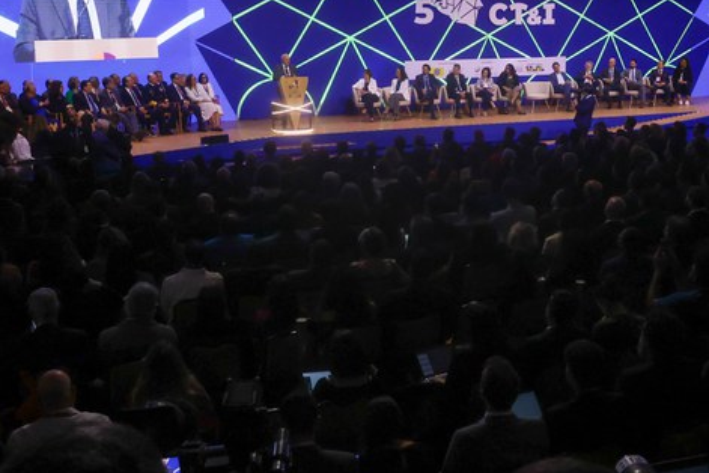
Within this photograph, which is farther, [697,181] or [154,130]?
[154,130]

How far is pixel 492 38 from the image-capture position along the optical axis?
16632 millimetres

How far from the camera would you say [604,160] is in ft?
24.1

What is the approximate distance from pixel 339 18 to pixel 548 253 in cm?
1129

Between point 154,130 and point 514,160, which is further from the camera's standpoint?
point 154,130

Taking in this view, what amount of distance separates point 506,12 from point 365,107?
3.91 meters

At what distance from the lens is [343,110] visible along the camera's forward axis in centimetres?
1597

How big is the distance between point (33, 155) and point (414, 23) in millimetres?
7998

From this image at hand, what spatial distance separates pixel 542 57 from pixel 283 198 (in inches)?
469

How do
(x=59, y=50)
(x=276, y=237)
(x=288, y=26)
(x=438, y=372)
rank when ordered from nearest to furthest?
(x=438, y=372) → (x=276, y=237) → (x=59, y=50) → (x=288, y=26)

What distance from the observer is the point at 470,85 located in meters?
15.8

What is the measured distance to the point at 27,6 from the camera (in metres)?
12.1

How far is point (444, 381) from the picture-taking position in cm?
344

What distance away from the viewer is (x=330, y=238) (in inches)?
218

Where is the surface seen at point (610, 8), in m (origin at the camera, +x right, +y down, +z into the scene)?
(5.27, -4.70, 17.17)

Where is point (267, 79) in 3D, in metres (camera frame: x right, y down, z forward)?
(-1.56, -2.82, 15.45)

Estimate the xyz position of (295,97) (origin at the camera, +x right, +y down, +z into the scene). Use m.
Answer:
(-0.94, -2.24, 13.85)

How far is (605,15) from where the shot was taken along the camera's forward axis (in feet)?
56.4

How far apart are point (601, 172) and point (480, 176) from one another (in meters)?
1.05

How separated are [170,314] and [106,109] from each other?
8.25 m

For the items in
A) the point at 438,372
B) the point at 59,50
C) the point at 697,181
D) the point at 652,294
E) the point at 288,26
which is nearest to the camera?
the point at 438,372

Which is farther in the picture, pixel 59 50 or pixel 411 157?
pixel 59 50

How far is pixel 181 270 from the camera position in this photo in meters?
4.87
